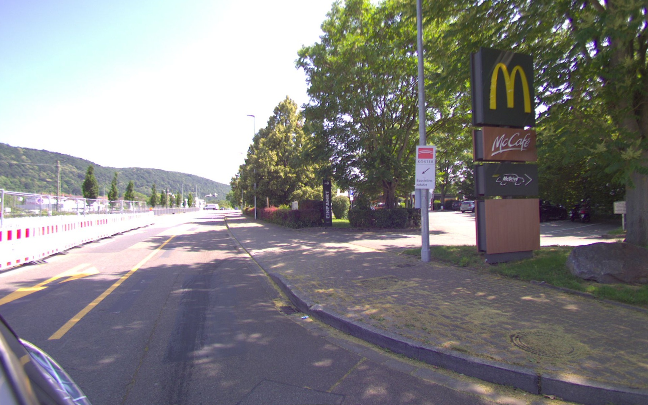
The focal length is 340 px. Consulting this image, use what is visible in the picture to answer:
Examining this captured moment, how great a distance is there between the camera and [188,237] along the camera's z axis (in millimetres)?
17442

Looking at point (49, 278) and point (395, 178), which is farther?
point (395, 178)

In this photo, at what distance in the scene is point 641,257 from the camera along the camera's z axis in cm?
511

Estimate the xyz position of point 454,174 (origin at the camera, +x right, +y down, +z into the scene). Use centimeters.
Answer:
(2167, -421, 5393)

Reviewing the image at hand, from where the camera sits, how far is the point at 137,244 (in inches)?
563

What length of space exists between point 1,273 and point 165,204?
67795 millimetres

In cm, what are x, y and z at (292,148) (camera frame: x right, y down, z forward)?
(-253, -494, 3244)

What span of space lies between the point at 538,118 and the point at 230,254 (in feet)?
31.7

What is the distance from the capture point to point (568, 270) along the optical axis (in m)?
5.75

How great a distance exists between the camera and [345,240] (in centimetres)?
1355

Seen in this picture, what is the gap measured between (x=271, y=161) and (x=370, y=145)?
13597 millimetres

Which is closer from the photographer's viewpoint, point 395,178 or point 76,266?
point 76,266

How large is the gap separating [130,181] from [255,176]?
97.6ft

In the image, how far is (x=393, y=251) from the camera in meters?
9.78

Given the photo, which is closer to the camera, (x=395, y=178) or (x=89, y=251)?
(x=89, y=251)

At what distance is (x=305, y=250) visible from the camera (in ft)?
36.4

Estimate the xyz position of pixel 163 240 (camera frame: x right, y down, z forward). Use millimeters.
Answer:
(-7539, 1819, 16289)

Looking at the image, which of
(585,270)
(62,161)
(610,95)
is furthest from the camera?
(62,161)

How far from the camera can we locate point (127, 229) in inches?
849

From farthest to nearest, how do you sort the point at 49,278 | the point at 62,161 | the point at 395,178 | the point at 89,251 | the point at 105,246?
the point at 62,161, the point at 395,178, the point at 105,246, the point at 89,251, the point at 49,278

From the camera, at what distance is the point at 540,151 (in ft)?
21.9

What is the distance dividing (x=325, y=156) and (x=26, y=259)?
38.8 ft

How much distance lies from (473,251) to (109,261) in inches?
395
